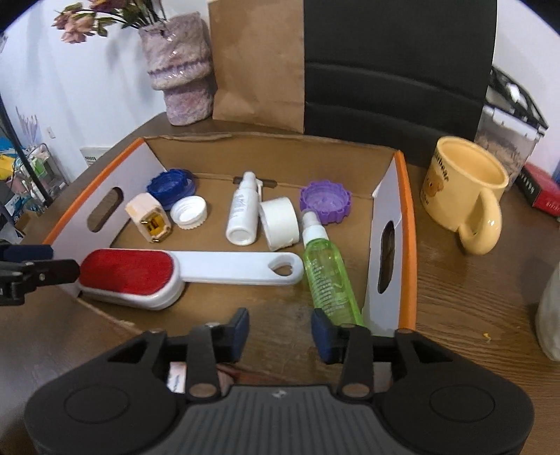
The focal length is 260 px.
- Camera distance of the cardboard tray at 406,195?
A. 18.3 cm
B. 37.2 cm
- A.
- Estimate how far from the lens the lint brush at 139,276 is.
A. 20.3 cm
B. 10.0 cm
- A.
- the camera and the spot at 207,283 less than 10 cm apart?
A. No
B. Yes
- A.
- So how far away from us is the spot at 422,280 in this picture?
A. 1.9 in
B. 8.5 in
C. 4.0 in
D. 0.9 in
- B.
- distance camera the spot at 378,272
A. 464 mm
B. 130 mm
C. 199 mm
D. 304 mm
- C.
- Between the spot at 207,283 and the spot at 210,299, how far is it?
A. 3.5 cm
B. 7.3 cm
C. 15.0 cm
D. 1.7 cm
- D.
